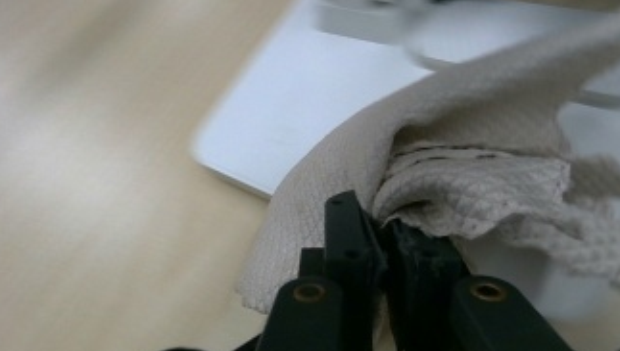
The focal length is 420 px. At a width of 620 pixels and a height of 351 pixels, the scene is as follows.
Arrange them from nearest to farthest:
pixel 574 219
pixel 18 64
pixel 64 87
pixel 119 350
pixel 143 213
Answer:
pixel 574 219 < pixel 119 350 < pixel 143 213 < pixel 64 87 < pixel 18 64

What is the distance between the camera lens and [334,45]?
0.645 feet

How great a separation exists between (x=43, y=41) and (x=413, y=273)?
0.34m

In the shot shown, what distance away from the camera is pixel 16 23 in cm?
34.7

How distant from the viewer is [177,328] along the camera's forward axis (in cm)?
16.1

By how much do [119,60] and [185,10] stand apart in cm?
5.3

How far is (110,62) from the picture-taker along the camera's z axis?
0.28m

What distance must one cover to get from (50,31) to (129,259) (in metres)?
0.23

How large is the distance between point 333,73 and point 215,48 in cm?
9.4

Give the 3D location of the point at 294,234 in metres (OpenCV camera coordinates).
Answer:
(-0.004, 0.014, 0.100)

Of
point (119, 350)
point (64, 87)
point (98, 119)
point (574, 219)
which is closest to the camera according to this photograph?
point (574, 219)

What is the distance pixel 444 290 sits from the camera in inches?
2.79

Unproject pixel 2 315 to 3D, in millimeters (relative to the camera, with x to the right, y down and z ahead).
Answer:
(-137, 63, 192)

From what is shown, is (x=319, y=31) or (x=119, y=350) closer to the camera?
(x=119, y=350)

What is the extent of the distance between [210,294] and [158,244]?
1.50 inches

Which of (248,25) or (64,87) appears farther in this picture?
(64,87)

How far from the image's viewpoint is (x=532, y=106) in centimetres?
9.2

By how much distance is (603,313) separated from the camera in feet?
0.39

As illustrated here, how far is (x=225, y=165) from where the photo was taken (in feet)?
0.59

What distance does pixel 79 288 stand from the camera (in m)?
0.19

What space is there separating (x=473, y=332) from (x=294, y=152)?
0.12 m

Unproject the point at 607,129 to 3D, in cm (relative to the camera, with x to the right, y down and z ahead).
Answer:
(10.6, -1.7, 14.2)

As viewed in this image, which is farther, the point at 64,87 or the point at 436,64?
the point at 64,87
